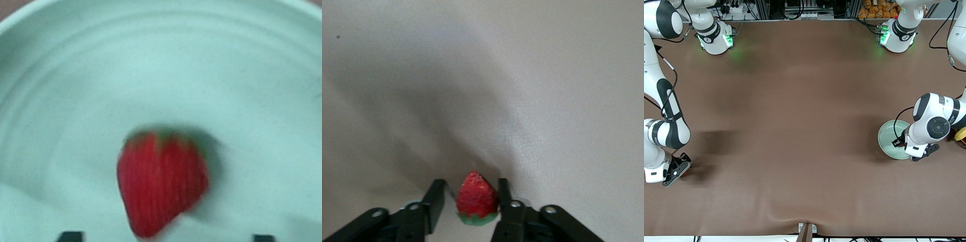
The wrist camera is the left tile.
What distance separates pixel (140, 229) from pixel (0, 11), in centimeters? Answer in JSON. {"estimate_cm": 9.8}
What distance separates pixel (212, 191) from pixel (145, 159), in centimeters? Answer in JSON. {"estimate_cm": 3.2}
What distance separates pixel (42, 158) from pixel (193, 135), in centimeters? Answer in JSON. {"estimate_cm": 6.2}
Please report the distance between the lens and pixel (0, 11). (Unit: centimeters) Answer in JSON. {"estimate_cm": 18.6}
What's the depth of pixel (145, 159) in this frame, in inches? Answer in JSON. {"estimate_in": 6.8}
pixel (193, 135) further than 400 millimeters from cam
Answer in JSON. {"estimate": false}
